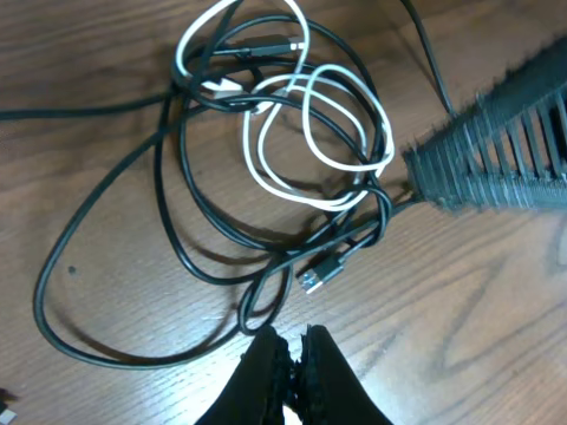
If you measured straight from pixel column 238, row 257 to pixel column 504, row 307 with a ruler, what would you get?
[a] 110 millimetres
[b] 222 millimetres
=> b
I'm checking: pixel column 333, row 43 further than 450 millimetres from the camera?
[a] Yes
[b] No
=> b
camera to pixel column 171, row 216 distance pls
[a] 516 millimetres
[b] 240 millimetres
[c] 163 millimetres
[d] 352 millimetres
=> b
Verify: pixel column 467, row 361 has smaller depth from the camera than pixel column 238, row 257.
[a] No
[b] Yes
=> a
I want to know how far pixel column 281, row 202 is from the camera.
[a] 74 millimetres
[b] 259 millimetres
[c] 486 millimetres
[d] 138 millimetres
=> b
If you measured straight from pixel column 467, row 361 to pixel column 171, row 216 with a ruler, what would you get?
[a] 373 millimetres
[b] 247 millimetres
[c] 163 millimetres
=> b
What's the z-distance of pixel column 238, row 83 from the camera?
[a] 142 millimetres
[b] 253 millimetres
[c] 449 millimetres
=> b
